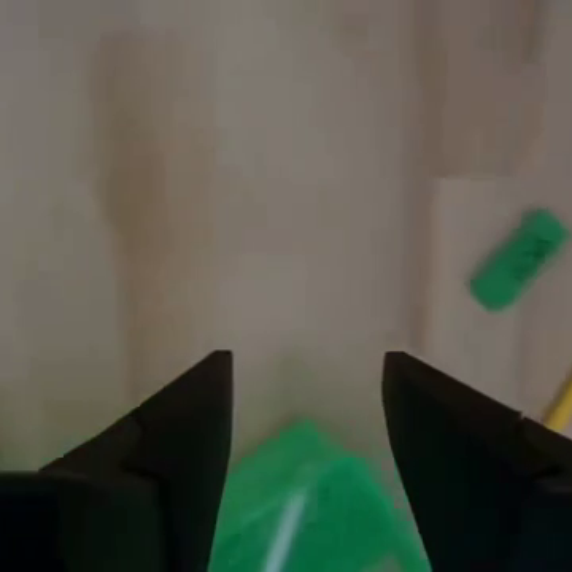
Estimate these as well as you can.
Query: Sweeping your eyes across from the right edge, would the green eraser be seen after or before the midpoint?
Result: before
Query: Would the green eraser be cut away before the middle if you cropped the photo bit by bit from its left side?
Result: no
